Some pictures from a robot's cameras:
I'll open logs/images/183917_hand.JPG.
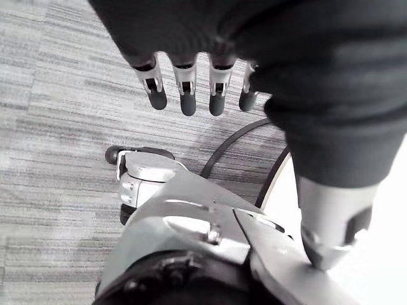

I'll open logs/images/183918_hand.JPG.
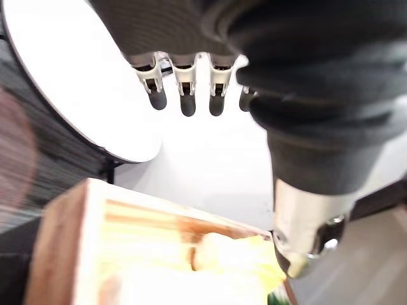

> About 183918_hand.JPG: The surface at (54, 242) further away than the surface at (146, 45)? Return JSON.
{"answer": true}
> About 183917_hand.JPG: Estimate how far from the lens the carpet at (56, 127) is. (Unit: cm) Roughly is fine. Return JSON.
{"answer_cm": 51}
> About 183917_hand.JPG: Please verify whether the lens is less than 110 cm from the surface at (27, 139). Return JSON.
{"answer": true}
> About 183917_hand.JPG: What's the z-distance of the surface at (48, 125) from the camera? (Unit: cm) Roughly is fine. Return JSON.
{"answer_cm": 51}
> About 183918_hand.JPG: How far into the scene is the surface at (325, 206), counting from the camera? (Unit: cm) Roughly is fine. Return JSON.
{"answer_cm": 9}
